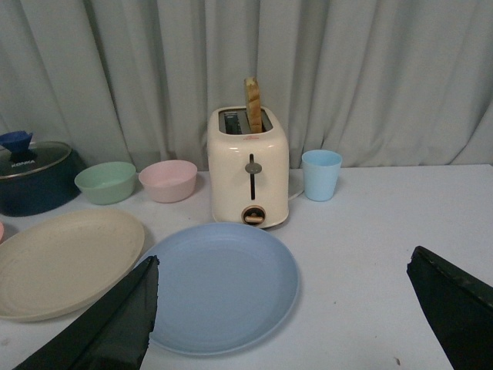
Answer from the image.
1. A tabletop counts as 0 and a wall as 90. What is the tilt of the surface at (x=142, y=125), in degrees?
87
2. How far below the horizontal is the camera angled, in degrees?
30
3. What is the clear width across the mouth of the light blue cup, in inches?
2.8
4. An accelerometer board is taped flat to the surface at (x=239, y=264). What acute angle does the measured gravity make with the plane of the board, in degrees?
89
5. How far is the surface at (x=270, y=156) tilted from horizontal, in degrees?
75
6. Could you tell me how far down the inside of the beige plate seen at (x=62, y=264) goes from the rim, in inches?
0.8
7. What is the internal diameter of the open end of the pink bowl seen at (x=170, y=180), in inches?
4.1
